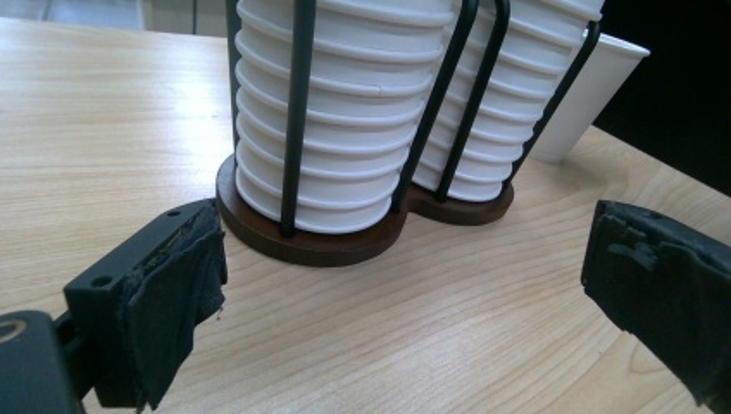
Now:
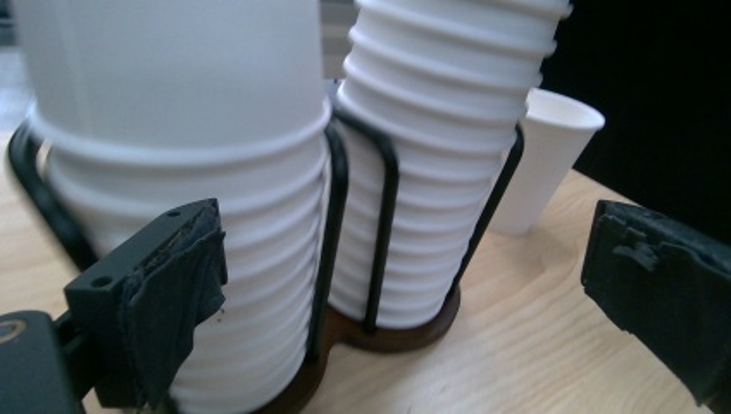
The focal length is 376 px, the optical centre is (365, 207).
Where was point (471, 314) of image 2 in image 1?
[521, 209]
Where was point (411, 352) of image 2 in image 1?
[474, 226]
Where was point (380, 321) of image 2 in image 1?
[450, 193]
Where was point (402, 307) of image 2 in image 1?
[471, 183]
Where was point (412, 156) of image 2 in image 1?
[521, 10]
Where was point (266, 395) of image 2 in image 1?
[365, 223]
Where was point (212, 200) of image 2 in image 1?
on the gripper
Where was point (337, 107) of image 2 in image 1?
out of view
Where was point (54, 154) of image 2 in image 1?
out of view
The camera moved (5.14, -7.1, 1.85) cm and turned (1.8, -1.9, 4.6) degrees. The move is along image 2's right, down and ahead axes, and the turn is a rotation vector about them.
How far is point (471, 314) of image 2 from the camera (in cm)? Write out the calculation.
Match in image 1: (521, 209)
Lens distortion: small
Without the rotation = (521, 209) rotated by (-1.8, 1.9, -4.6) degrees = (536, 208)
Parallax in y = 208 - 314 = -106 px
Pixels from centre = 208 - 207 = 1 px
Depth = (focal length × move down - pixels from centre × move ahead) / parallax = (376 × (-7.1) - 1 × 1.85) / (-106) = (-2669.6 - 1.85) / (-106) = -2671.45 / (-106) = 25.2 cm
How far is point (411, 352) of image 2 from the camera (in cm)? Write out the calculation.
Match in image 1: (474, 226)
Lens distortion: small
Without the rotation = (474, 226) rotated by (-1.8, 1.9, -4.6) degrees = (490, 229)
Parallax in y = 229 - 352 = -123 px
Pixels from centre = 229 - 207 = 22 px
Depth = (focal length × move down - pixels from centre × move ahead) / parallax = (376 × (-7.1) - 22 × 1.85) / (-123) = (-2669.6 - 40.7) / (-123) = -2710.3 / (-123) = 22.0 cm
